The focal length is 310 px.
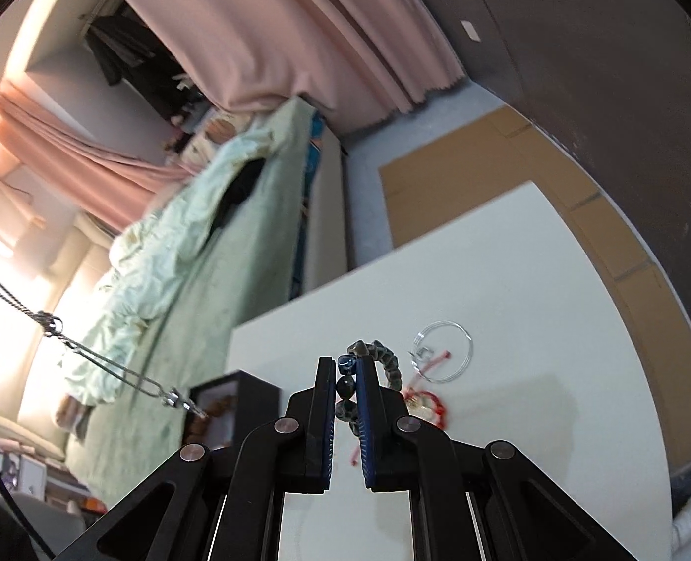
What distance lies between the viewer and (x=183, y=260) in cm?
76.0

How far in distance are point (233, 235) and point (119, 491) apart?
696mm

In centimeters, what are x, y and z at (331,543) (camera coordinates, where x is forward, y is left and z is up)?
(17.9, 1.1, -21.3)

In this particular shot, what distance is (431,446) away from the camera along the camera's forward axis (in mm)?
63

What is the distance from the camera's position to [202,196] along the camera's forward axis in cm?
81.4

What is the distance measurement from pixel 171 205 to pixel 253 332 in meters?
1.112

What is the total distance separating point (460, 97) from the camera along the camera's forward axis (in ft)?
4.189

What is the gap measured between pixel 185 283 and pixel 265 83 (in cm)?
111.7

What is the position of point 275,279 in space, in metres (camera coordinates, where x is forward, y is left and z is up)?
(0.602, 0.140, 0.002)

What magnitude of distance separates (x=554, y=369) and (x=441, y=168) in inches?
41.61

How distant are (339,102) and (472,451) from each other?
163.4 centimetres

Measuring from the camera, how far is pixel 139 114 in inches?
71.57

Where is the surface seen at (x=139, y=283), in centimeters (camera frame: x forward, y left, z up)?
(87.0, 70.2, -0.6)

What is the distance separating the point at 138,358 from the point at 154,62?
2074 millimetres

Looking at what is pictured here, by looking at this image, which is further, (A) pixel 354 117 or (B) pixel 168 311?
(A) pixel 354 117

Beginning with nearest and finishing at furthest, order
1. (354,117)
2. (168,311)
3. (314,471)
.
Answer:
(314,471) < (168,311) < (354,117)

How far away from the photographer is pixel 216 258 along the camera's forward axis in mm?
681

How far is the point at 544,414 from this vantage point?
0.153 meters

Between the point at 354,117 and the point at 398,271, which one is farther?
the point at 354,117

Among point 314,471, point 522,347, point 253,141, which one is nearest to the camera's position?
point 314,471

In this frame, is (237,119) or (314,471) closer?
(314,471)

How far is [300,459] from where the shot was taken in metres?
0.065

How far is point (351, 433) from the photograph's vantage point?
0.775ft
